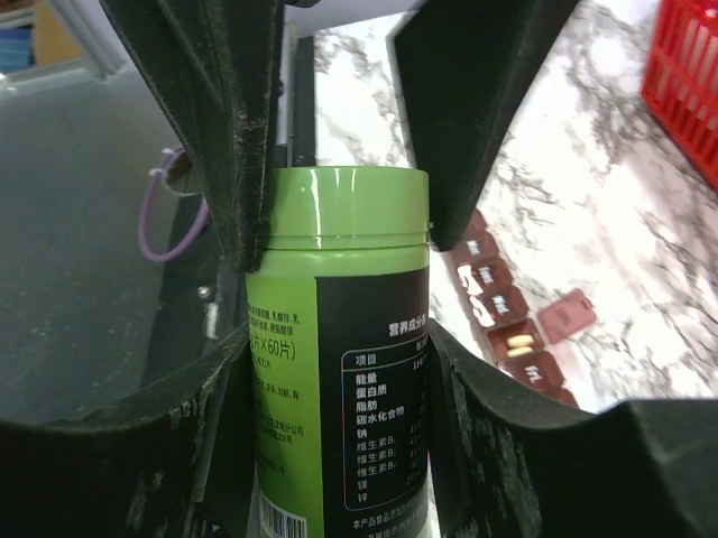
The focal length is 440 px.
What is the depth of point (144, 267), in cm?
45.4
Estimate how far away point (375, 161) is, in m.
0.479
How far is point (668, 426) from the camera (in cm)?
3.4
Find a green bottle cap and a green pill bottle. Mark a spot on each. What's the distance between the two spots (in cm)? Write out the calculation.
Green bottle cap: pixel (332, 207), depth ≈ 9.4 cm
Green pill bottle: pixel (338, 291), depth ≈ 9.6 cm
Difference in the image plane ≈ 1.8 cm
Depth difference = 9.6 - 9.4 = 0.2 cm
Straight-line distance = √(difference in the image plane² + depth difference²) = √(1.8² + 0.2²) = 1.8 cm
